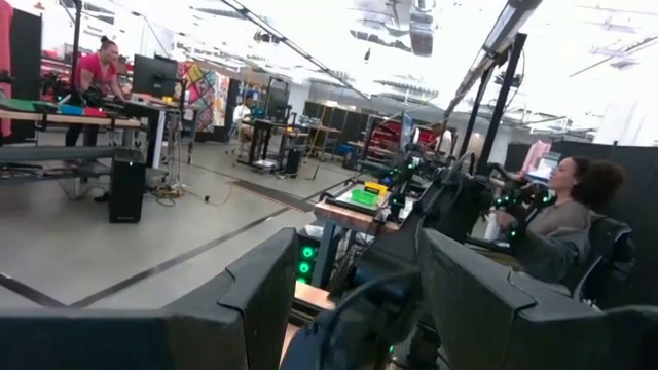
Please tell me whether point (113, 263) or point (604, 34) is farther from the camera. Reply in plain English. Looks like point (604, 34).
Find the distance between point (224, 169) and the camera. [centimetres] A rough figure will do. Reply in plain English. Estimated at 576 centimeters.
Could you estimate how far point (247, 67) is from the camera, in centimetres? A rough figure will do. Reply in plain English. I'd say 612 centimeters.
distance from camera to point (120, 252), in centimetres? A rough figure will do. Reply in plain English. Close to 257 centimeters.
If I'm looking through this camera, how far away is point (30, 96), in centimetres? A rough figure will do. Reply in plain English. I'd say 307 centimeters.
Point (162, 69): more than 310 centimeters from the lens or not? Yes.
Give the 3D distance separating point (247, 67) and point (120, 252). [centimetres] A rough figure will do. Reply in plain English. I get 447 centimeters.
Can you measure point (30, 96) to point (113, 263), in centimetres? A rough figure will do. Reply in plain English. ~198 centimeters
